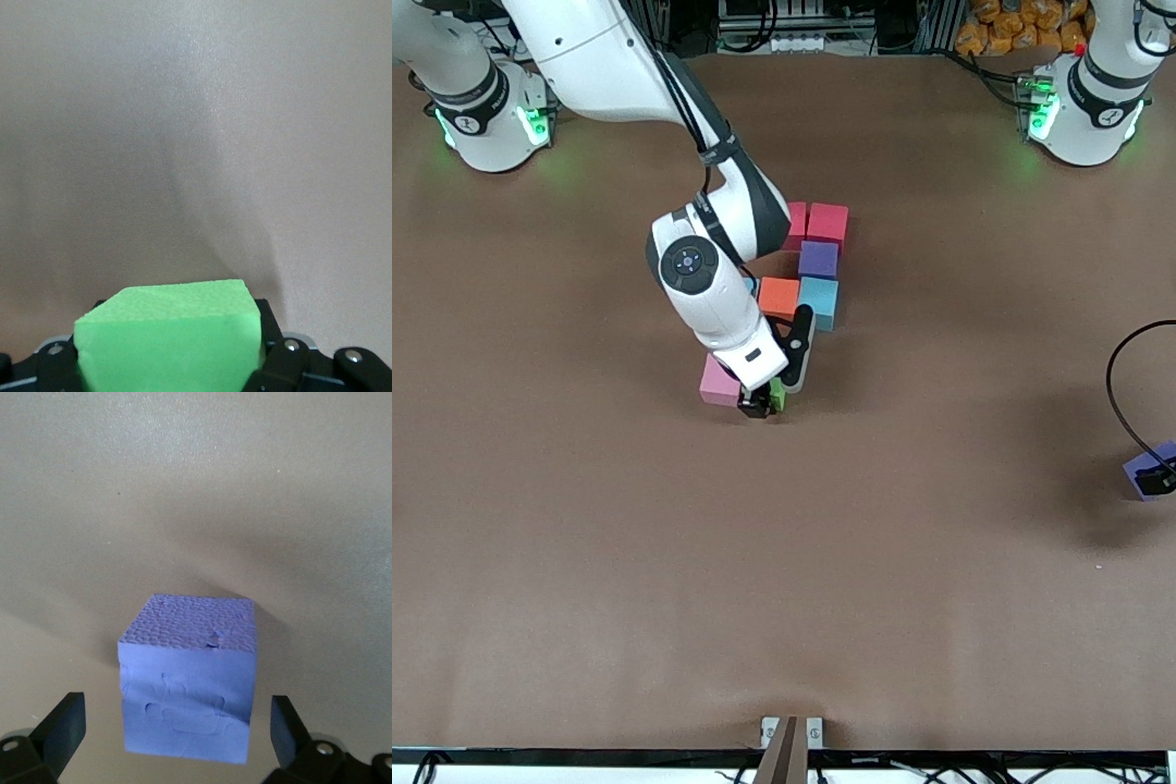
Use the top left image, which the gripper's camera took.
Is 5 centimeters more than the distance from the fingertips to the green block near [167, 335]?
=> No.
